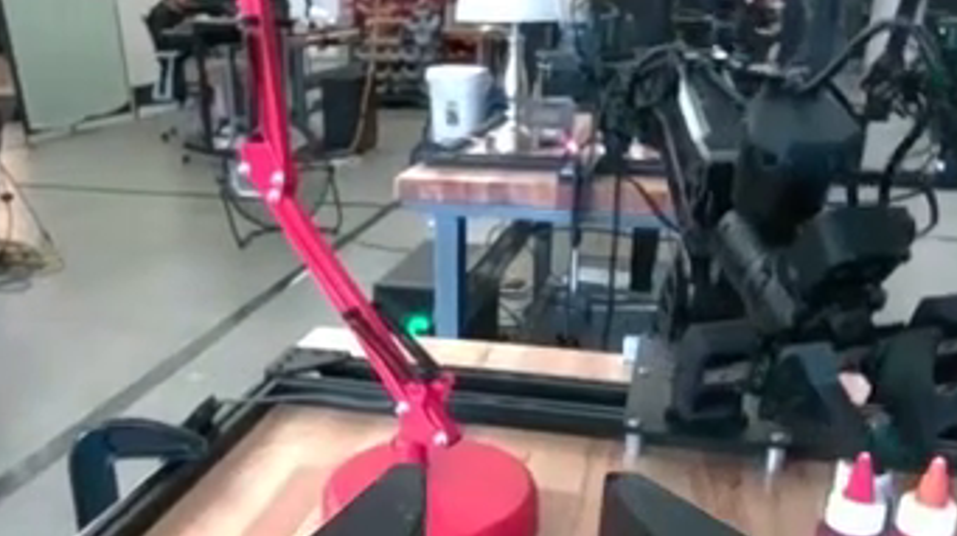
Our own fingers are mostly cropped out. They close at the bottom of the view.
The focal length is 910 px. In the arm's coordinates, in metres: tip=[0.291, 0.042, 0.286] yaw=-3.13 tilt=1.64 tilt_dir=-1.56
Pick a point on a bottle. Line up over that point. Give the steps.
Bottle: at (851, 531)
Where the gripper would land: below the image
Gap right in the image ≈ 0.193 m
Gap up in the image ≈ 0.323 m
Image right, in the arm's axes = (cos(yaw), sin(yaw)) = (cos(-3.13), sin(-3.13)) = (-1.000, -0.012)
Image up, in the arm's axes = (-sin(yaw), cos(yaw)) = (0.012, -1.000)
Move = gap right × image right + gap up × image up = 0.193 × (-1.000, -0.012) + 0.323 × (0.012, -1.000) = (-0.189, -0.325) m
Goal = tip + move = (0.291, 0.042) + (-0.189, -0.325) = (0.102, -0.283) m
Length of the move = √((-0.189)² + (-0.325)²) = 0.376 m
Lined up to begin with (within 0.02 m)? 0.376 ≥ 0.02, so no
